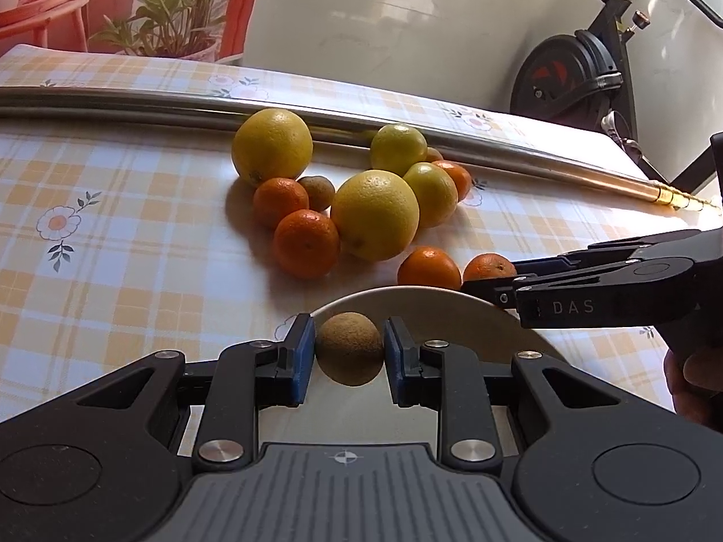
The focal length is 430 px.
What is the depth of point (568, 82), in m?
1.171
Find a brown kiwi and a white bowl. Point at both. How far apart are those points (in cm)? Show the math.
Brown kiwi: at (349, 355), depth ≈ 13.6 cm
White bowl: at (429, 303), depth ≈ 23.5 cm
Offset in the image plane ≈ 4.6 cm
Depth offset = 23.5 − 13.6 = 9.9 cm
Total distance = √(offset in the image plane² + depth offset²) = √(4.6² + 9.9²) = 10.9 cm
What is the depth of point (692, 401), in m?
0.150
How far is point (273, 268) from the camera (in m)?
0.256
